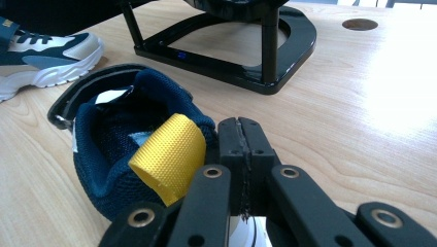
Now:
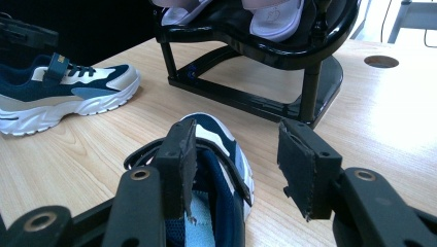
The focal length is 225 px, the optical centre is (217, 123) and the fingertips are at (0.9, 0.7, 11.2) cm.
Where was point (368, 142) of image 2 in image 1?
[334, 103]
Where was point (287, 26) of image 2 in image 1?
out of view
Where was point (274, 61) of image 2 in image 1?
[232, 12]
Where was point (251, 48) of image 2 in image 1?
[208, 1]
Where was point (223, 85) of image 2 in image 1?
[191, 53]
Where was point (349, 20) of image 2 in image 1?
out of view
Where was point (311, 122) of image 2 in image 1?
[275, 84]
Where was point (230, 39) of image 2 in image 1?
out of view
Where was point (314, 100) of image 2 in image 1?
[276, 57]
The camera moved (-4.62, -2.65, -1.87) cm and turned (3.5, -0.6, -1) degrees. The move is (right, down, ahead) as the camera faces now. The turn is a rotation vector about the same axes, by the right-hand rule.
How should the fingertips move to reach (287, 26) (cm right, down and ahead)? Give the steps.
In image 1: out of view, so can't triangulate
Depth by eye ≈ 23.0 cm
Right of the camera = (x - centre x) × depth / focal length = (287 - 217) × 23.0 / 225 = 7.2 cm
Down from the camera = (y - centre y) × depth / focal length = (26 - 123) × 23.0 / 225 = -9.9 cm
Offset = (right, down, depth) - fingertips = (7.2, -9.9, 23.0) - (0.9, 0.7, 11.2) = (6.3, -10.6, 11.8) cm
Would closing now pinch that exact spot? no
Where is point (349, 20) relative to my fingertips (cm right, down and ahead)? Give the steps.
In image 1: out of view, so can't triangulate
Depth by eye ≈ 21.6 cm
Right of the camera ≈ 12.8 cm
Down from the camera ≈ -10.0 cm
Offset = (right, down, depth) - fingertips = (12.8, -10.0, 21.6) - (0.9, 0.7, 11.2) = (11.9, -10.7, 10.4) cm
Would closing now pinch that exact spot? no
